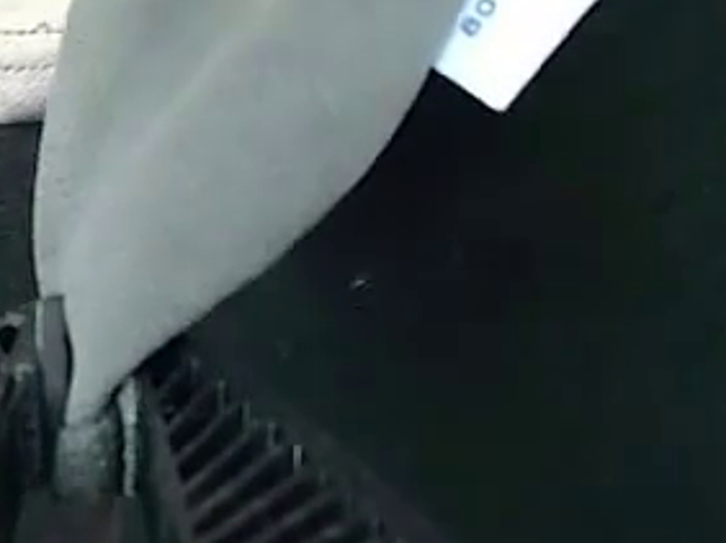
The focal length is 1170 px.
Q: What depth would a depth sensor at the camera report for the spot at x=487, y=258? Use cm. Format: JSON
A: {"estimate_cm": 24.7}
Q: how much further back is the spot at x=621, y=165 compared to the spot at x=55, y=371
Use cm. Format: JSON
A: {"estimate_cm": 11.6}
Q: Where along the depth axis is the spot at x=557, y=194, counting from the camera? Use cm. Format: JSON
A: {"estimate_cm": 24.1}
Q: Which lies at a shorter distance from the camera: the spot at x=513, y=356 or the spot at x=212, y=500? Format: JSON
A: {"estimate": "spot at x=212, y=500"}
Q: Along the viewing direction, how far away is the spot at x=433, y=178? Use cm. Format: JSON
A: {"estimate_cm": 23.7}
